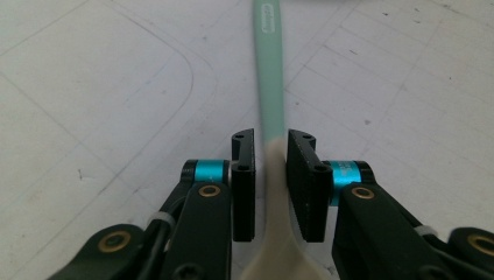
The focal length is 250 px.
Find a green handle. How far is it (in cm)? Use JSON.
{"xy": [268, 70], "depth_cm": 12.9}
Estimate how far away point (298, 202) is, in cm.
8.0
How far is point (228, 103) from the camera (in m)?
0.124
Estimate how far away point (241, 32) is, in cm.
14.5
